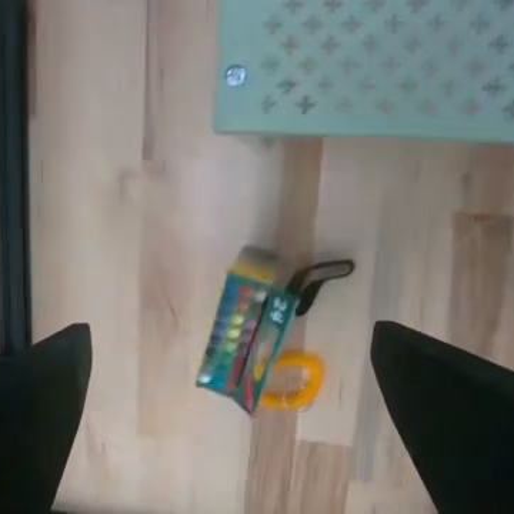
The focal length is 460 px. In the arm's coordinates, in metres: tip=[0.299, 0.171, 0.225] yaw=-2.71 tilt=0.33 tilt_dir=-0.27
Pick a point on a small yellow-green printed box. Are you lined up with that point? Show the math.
Small yellow-green printed box: at (242, 340)
Spot straight below the gripper: (293, 242)
Offset right in the picture ≈ -0.023 m
Offset up in the picture ≈ -0.045 m
Picture right, in the arm's axes = (cos(yaw), sin(yaw)) = (cos(-2.71), sin(-2.71)) = (-0.908, -0.418)
Picture up, in the arm's axes = (-sin(yaw), cos(yaw)) = (0.418, -0.908)
Move = offset right * picture right + offset up * picture up = -0.023 * (-0.908, -0.418) + (-0.045) * (0.418, -0.908) = (0.002, 0.050) m
Goal = tip + move = (0.299, 0.171) + (0.002, 0.050) = (0.301, 0.221) m
Length of the move = sqrt(0.002^2 + 0.050^2) = 0.050 m
Lined up (within 0.02 m)? 0.050 >= 0.02, so no
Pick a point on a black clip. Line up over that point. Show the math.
Black clip: at (321, 273)
Spot straight below the gripper: (293, 242)
Offset right in the picture ≈ 0.020 m
Offset up in the picture ≈ -0.021 m
Picture right, in the arm's axes = (cos(yaw), sin(yaw)) = (cos(-2.71), sin(-2.71)) = (-0.908, -0.418)
Picture up, in the arm's axes = (-sin(yaw), cos(yaw)) = (0.418, -0.908)
Move = offset right * picture right + offset up * picture up = 0.020 * (-0.908, -0.418) + (-0.021) * (0.418, -0.908) = (-0.027, 0.011) m
Goal = tip + move = (0.299, 0.171) + (-0.027, 0.011) = (0.272, 0.182) m
Length of the move = sqrt((-0.027)^2 + 0.011^2) = 0.029 m
Lined up to begin with (within 0.02 m)? 0.029 >= 0.02, so no
